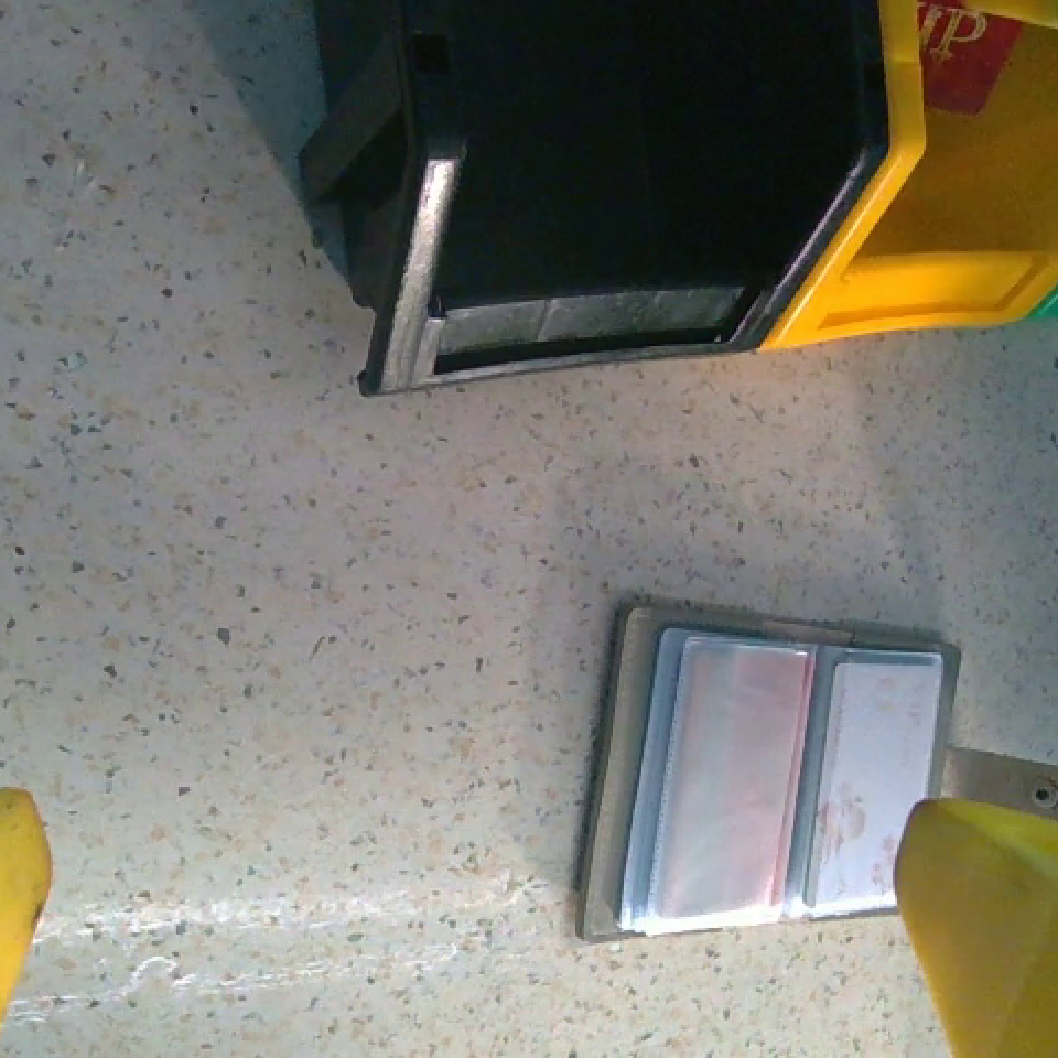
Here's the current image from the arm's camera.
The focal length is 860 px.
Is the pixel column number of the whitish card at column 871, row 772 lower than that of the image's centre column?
No.

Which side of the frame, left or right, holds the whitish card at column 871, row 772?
Right.

